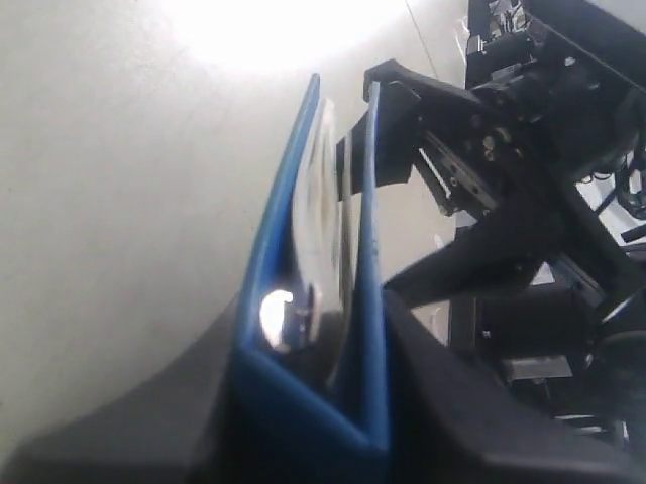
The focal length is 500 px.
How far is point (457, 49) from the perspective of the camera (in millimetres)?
1026

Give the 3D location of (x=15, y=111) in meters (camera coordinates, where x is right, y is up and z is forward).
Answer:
(-0.100, 0.035, 0.164)

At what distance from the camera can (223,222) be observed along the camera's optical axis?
234 mm

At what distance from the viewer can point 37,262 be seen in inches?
6.20

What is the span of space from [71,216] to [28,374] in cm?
5.2

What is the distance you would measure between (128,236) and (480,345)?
418 mm

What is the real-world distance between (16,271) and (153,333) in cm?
5.3

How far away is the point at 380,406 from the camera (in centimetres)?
6.9

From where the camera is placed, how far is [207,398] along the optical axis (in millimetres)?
70

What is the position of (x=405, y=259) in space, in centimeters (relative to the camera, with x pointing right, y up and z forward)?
(7.8, -3.7, 45.8)

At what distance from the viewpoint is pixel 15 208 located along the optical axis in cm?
15.6

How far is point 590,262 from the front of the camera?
21.5 centimetres

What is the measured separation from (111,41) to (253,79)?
0.309ft

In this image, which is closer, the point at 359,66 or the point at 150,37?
the point at 150,37

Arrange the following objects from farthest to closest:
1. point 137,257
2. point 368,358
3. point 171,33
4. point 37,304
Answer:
point 171,33, point 137,257, point 37,304, point 368,358

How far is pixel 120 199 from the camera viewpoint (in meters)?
0.189

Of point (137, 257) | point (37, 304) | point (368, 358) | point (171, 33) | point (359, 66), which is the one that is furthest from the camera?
point (359, 66)

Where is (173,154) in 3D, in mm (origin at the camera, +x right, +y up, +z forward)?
(-65, 28, 218)

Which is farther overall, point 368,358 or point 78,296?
point 78,296

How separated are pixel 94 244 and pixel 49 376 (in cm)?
4.5

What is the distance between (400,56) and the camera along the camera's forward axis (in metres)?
0.558

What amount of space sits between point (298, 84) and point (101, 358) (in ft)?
0.722

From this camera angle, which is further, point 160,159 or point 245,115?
point 245,115
